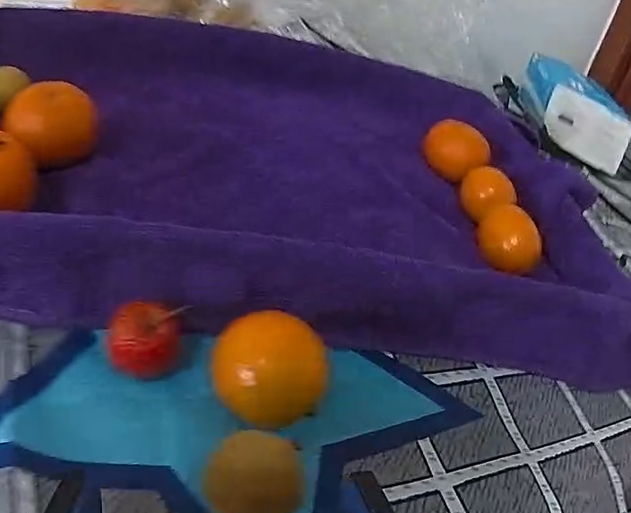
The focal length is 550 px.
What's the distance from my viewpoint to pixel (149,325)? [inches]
It's about 6.0 inches away.
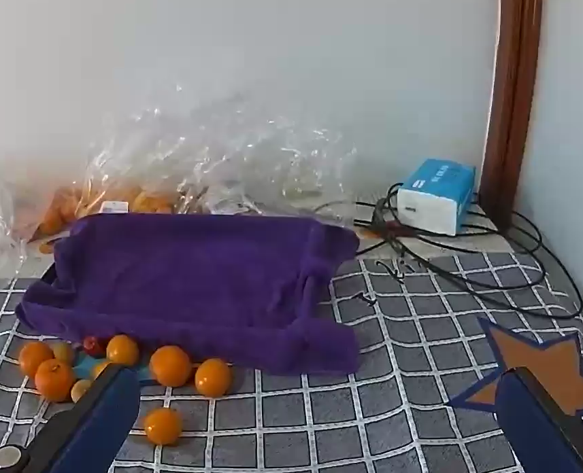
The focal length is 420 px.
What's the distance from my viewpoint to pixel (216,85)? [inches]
It's about 24.4 inches away.
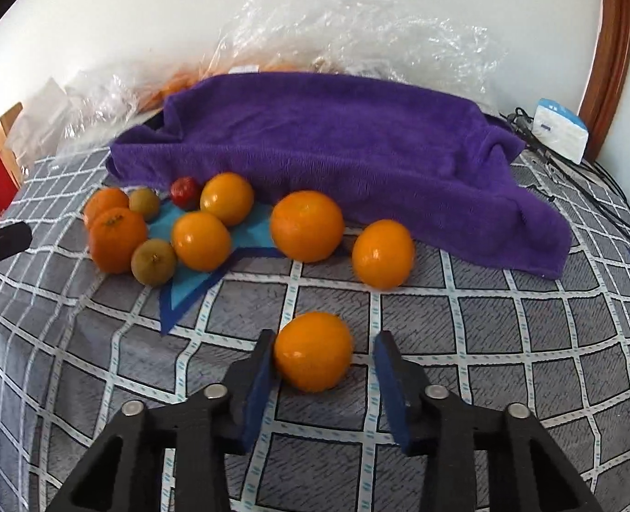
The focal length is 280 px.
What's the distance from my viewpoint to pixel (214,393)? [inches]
It's about 2.9 inches away.
